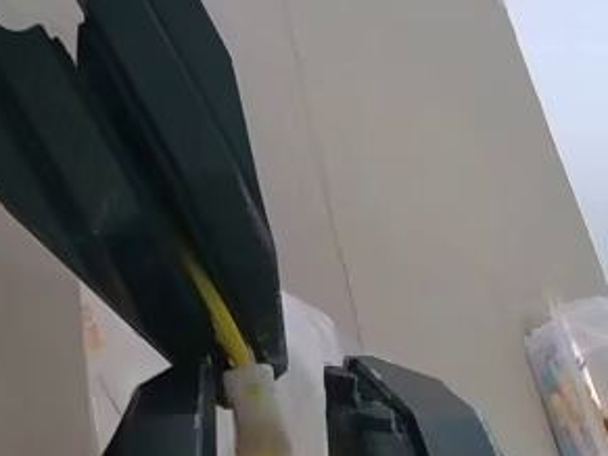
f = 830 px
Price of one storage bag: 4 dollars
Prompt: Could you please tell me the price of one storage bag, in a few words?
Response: 4 dollars

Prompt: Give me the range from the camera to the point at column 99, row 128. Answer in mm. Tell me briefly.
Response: Somewhere near 99 millimetres.

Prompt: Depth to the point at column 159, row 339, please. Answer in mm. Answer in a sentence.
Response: That's 99 millimetres.

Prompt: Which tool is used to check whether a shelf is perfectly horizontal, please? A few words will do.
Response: A spirit level

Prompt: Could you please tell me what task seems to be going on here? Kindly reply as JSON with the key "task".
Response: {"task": "handling a pale item with a dark gripper"}

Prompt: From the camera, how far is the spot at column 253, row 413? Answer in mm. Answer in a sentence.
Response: I'd say 101 millimetres.

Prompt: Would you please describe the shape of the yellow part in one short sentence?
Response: It is a thin, slightly curved strip.

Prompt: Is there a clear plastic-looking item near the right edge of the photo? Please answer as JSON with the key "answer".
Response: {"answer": "yes"}

